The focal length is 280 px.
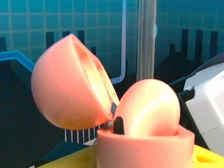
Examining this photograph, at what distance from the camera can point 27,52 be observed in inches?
23.44

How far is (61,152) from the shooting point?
0.294 meters

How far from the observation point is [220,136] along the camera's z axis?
17.2 centimetres

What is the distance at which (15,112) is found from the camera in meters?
0.603

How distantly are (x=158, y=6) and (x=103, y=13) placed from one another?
18.0 cm

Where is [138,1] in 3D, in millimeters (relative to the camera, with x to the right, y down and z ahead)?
(76, -243, 793)

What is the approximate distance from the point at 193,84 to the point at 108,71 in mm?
587

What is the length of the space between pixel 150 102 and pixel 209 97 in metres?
0.115

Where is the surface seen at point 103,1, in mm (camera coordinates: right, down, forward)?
(-23, -212, 707)

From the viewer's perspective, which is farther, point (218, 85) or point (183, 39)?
point (183, 39)

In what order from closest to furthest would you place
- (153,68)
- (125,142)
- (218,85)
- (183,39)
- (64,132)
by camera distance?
1. (125,142)
2. (218,85)
3. (64,132)
4. (183,39)
5. (153,68)

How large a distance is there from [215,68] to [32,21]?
47.7 cm

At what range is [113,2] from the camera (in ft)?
2.402

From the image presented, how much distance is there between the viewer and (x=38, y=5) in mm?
589

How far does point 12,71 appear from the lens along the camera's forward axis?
0.580 metres

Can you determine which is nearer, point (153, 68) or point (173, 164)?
point (173, 164)

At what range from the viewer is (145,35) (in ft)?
2.657

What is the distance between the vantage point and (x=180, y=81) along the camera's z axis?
22.1 cm

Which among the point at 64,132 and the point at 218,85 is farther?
the point at 64,132

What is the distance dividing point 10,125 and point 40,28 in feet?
0.692

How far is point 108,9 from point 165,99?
687mm

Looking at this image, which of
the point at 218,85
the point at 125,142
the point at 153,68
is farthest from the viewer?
the point at 153,68

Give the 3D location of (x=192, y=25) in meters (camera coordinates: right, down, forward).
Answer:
(0.216, -0.158, 0.721)
